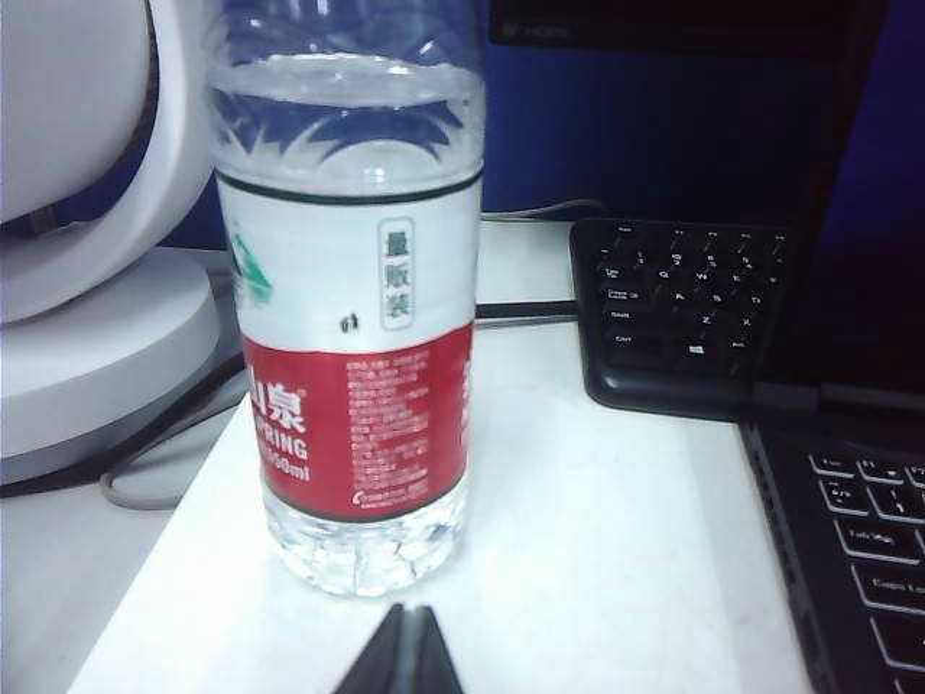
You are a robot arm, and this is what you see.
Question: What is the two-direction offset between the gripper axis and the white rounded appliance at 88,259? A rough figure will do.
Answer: 18 cm to the left, then 4 cm down

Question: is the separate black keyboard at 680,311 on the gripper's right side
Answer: yes

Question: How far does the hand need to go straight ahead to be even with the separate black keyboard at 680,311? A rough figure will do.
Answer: 22 cm

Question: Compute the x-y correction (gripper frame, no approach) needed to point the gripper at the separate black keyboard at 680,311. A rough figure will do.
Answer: 10 cm to the right, then 6 cm down

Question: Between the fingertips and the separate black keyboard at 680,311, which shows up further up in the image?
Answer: the separate black keyboard at 680,311

